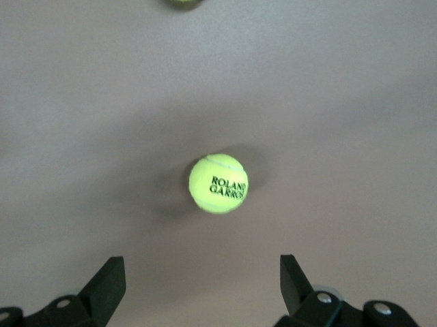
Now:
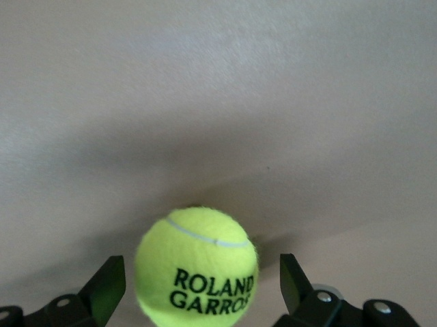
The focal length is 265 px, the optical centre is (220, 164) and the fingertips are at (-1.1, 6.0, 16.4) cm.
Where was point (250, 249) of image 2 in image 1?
[244, 173]
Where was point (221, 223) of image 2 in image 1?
[231, 159]
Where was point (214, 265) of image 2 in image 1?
[228, 175]
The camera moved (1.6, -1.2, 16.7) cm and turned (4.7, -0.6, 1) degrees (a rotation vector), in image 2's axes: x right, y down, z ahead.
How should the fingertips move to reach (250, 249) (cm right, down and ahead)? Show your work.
Same point in image 1: (244, 173)
Lens distortion: small
With the camera's turn undone = (244, 173) rotated by (-4.7, 0.6, -1) degrees = (247, 194)
Parallax in y = 194 - 249 = -55 px
Pixels from centre = 194 - 164 = 30 px
Depth = (focal length * move down - pixels from centre * move ahead) / parallax = (265 * (-1.2) - 30 * 16.7) / (-55) = (-318 - 501) / (-55) = -819 / (-55) = 14.9 cm
Right of the camera = (x - centre x) * depth / focal length = (250 - 220) * 14.9 / 265 = 1.7 cm
Down from the camera = (y - centre y) * depth / focal length = (249 - 164) * 14.9 / 265 = 4.8 cm
From the fingertips = (right, down, depth) - fingertips = (1.7, 4.8, 14.9) - (-1.1, 6.0, 16.4) = (2.8, -1.2, -1.5) cm
Is that point where the fingertips would close? maybe
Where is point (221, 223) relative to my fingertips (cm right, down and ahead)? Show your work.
Same point in image 1: (231, 159)
Lens distortion: small
With the camera's turn undone = (231, 159) rotated by (-4.7, 0.6, -1) degrees = (234, 181)
Parallax in y = 181 - 223 = -42 px
Pixels from centre = 181 - 164 = 17 px
Depth = (focal length * move down - pixels from centre * move ahead) / parallax = (265 * (-1.2) - 17 * 16.7) / (-42) = (-318 - 283.9) / (-42) = -601.9 / (-42) = 14.3 cm
Right of the camera = (x - centre x) * depth / focal length = (221 - 220) * 14.3 / 265 = 0.1 cm
Down from the camera = (y - centre y) * depth / focal length = (223 - 164) * 14.3 / 265 = 3.2 cm
From the fingertips = (right, down, depth) - fingertips = (0.1, 3.2, 14.3) - (-1.1, 6.0, 16.4) = (1.2, -2.8, -2.1) cm
Is that point where the fingertips would close? no
